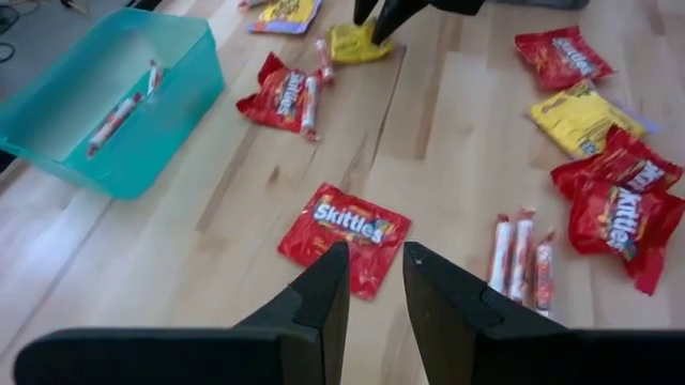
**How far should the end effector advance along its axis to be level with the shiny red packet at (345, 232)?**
~0.150 metres

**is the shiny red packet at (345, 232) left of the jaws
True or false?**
True

